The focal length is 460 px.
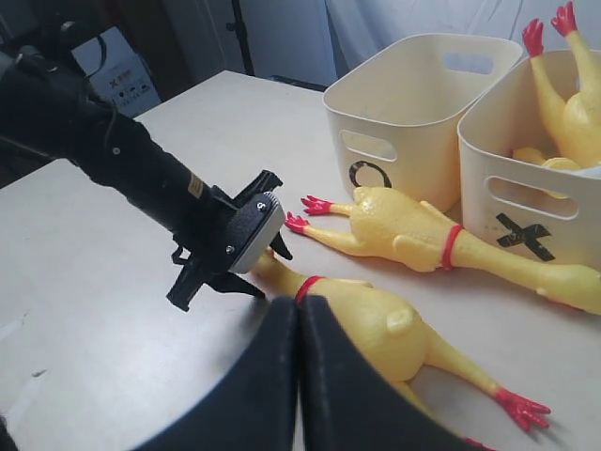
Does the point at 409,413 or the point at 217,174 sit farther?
the point at 217,174

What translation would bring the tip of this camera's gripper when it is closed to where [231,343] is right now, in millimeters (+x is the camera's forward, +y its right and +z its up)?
(365, -70, -112)

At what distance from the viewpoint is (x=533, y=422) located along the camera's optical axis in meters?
0.367

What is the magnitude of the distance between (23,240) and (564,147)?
2.487 feet

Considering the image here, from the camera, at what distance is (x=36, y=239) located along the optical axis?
0.709 m

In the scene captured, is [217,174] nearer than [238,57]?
Yes

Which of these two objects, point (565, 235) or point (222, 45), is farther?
point (222, 45)

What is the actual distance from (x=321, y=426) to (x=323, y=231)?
50.2cm

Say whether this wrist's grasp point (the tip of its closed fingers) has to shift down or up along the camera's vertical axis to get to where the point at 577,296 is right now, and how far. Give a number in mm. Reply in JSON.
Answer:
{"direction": "down", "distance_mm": 47}

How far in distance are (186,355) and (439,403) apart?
253 mm

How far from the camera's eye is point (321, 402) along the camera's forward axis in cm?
7.2

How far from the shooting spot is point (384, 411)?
0.068 meters

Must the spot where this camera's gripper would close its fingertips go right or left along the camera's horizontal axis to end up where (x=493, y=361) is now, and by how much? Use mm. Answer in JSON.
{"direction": "right", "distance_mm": 173}

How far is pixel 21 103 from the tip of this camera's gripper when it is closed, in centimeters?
28.6

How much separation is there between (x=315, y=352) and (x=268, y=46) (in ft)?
5.017

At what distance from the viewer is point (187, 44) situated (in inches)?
79.80

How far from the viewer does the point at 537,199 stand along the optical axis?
0.428m

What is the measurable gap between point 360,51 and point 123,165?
3.069 ft

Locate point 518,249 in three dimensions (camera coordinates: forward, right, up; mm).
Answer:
(461, 217, -43)

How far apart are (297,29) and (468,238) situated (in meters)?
1.046

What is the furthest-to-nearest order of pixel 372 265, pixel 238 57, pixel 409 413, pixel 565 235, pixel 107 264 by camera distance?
pixel 238 57, pixel 107 264, pixel 372 265, pixel 565 235, pixel 409 413

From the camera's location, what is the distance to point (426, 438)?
0.198ft

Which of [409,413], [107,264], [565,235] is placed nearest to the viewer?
[409,413]

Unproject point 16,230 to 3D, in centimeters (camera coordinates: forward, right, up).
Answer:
(74.0, -44.8, -4.0)

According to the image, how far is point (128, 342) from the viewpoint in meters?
0.514

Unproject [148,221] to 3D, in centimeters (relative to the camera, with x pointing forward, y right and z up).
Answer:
(68.8, -22.3, -2.3)

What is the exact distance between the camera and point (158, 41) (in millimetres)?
1953
